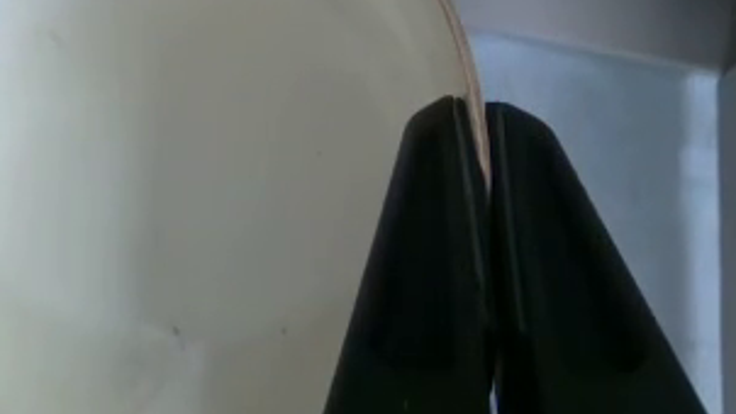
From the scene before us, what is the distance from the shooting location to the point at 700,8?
68.3cm

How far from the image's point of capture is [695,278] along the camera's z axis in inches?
30.51

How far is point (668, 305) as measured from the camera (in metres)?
0.772

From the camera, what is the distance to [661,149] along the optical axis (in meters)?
0.792

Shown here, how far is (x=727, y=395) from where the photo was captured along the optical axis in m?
0.652
